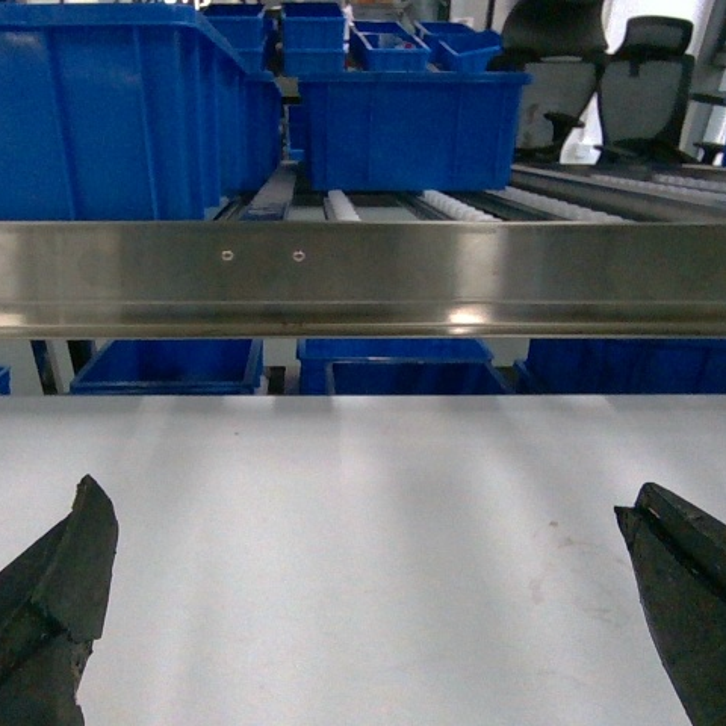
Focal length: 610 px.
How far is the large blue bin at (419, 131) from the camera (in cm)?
94.5
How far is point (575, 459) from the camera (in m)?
0.53
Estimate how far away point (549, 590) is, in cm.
39.8
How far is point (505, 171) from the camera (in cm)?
98.0
